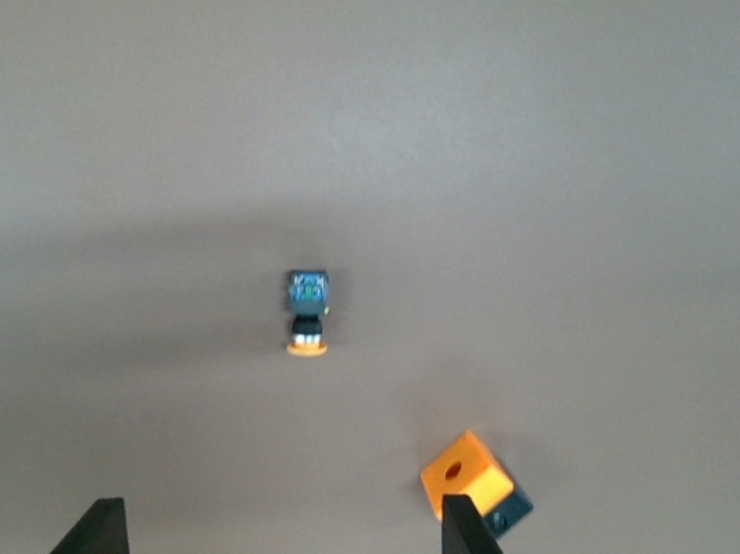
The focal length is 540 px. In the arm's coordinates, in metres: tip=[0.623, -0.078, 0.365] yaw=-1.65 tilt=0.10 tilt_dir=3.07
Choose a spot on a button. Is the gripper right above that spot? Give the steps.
Button: pixel (307, 311)
Spot straight below the gripper: (304, 294)
Offset right in the picture: about 0.002 m
Offset up in the picture: about -0.016 m
Picture right, in the arm's axes = (cos(yaw), sin(yaw)) = (cos(-1.65), sin(-1.65)) = (-0.079, -0.997)
Picture up, in the arm's axes = (-sin(yaw), cos(yaw)) = (0.997, -0.079)
Move = offset right * picture right + offset up * picture up = 0.002 * (-0.079, -0.997) + (-0.016) * (0.997, -0.079) = (-0.016, -0.001) m
Target = tip + move = (0.623, -0.078) + (-0.016, -0.001) = (0.607, -0.079) m
Length of the move = sqrt((-0.016)^2 + (-0.001)^2) = 0.016 m
Lined up (within 0.02 m)? 0.016 < 0.02, so yes
